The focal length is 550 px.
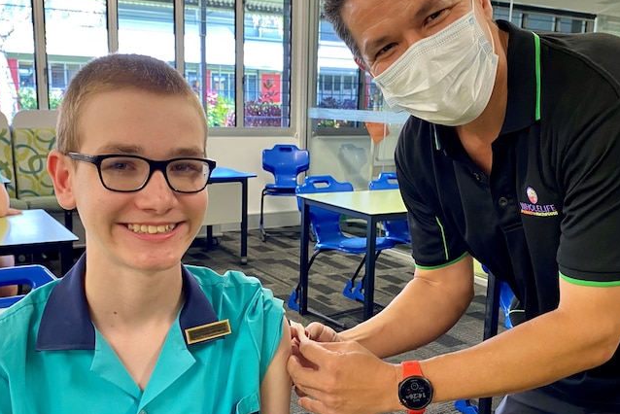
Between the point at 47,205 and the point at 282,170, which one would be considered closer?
the point at 47,205

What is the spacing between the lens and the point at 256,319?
106cm

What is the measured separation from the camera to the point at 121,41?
5.92m

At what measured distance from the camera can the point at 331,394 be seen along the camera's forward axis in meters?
1.01

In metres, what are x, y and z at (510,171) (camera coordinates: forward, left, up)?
(1.12, -0.40, 0.07)

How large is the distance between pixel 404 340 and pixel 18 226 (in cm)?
213

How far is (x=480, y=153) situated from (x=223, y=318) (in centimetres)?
64

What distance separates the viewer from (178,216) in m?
0.93

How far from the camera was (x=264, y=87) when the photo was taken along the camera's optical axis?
6824 mm

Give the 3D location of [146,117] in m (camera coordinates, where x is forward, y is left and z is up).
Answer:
(0.91, 0.28, 0.15)

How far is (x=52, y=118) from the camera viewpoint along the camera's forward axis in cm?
536

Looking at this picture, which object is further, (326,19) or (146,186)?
(326,19)

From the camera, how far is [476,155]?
1198 mm

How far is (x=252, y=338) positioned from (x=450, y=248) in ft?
1.98

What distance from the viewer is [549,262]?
1.10 meters

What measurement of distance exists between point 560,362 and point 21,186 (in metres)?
5.33

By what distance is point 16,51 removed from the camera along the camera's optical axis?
5432mm

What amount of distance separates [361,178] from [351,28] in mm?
5407

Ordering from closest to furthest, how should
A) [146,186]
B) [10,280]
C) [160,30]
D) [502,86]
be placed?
1. [146,186]
2. [502,86]
3. [10,280]
4. [160,30]

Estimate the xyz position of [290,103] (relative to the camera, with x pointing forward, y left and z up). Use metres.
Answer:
(6.95, 0.26, 1.32)

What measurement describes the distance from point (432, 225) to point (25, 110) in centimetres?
523

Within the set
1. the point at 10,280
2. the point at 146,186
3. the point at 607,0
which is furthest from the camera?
the point at 607,0

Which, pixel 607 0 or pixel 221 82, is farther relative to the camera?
pixel 221 82
